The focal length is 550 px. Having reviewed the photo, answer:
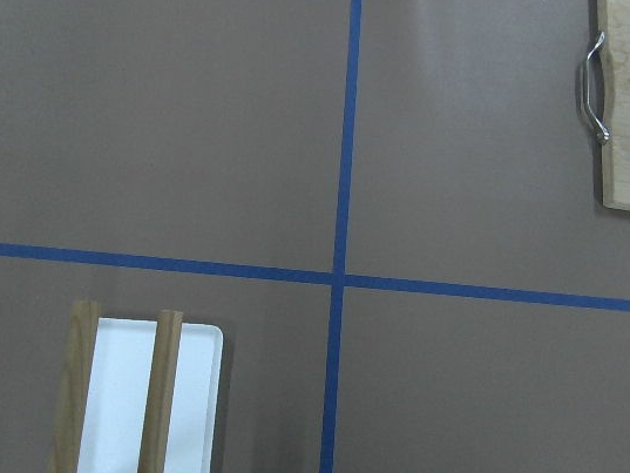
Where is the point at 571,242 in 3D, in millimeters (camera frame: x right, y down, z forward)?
(228, 5, 481)

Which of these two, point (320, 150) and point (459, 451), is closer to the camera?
point (459, 451)

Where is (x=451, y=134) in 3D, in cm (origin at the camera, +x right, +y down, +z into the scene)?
(12.4, -9.3, 49.4)

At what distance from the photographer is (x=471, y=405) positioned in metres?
0.44

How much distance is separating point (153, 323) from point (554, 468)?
13.37 inches

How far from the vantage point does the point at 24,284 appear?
428 mm

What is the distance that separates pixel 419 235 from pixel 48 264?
302 mm

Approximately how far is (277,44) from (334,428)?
337 mm

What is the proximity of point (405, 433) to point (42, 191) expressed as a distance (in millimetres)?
349

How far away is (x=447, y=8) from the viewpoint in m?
0.52

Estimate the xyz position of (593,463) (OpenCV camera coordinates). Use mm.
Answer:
(226, 184, 439)

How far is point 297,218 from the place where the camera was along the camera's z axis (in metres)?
0.46

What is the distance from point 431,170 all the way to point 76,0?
350 millimetres

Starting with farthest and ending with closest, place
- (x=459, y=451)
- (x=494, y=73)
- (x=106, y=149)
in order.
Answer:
(x=494, y=73)
(x=106, y=149)
(x=459, y=451)

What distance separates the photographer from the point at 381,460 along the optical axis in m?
0.42

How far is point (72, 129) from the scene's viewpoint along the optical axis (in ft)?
1.51

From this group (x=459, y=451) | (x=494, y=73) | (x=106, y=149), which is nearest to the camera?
(x=459, y=451)

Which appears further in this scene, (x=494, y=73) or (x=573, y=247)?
(x=494, y=73)

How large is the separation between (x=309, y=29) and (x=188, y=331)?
0.955 feet

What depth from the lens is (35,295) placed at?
0.43m

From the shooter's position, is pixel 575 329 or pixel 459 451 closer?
pixel 459 451

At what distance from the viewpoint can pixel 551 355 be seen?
0.46 meters

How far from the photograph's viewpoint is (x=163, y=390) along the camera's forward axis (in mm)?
322
